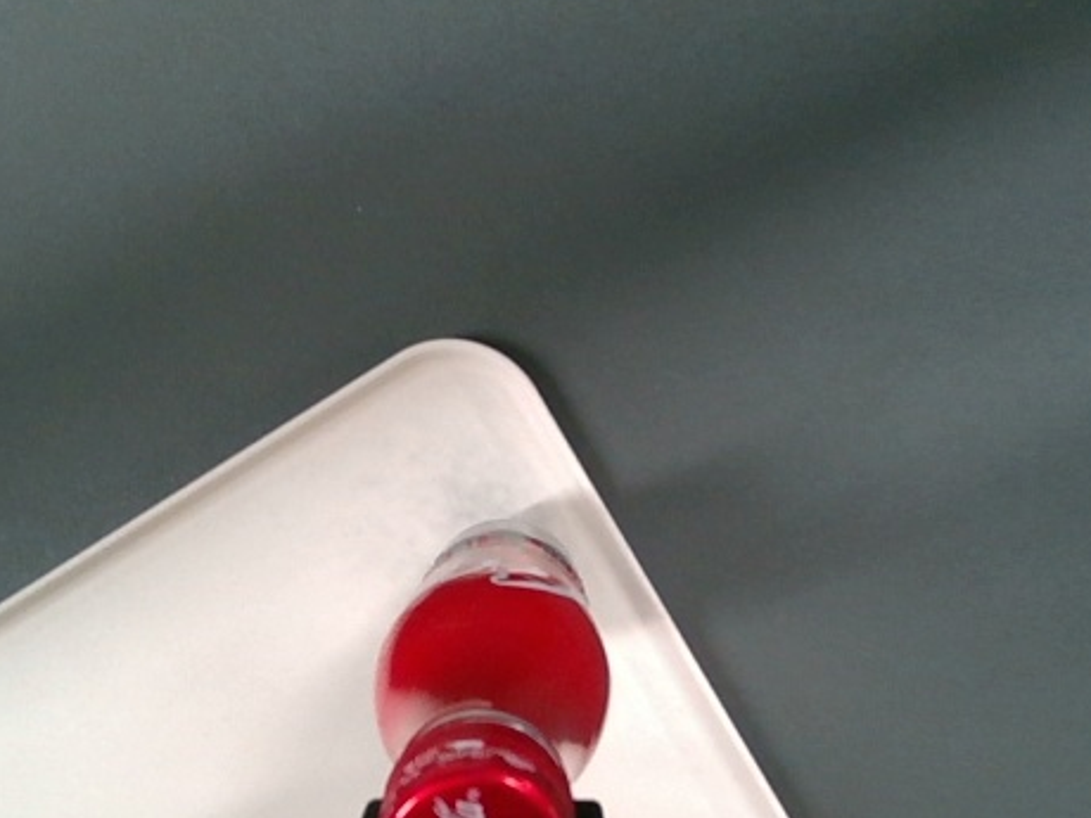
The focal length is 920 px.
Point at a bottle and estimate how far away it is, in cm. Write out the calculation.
Location: (489, 662)
Opposite edges: (380, 731), (598, 731)
Size in pixels = 598 - 380 = 218 px
Actual size ≈ 4.4 cm
Depth = focal length * actual size / size in pixels = 920 * 4.4 / 218 = 18.6 cm
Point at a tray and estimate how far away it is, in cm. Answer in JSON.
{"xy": [143, 740], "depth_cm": 34.1}
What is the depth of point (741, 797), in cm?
33.7
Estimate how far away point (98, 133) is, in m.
0.31
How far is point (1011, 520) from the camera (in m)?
0.32
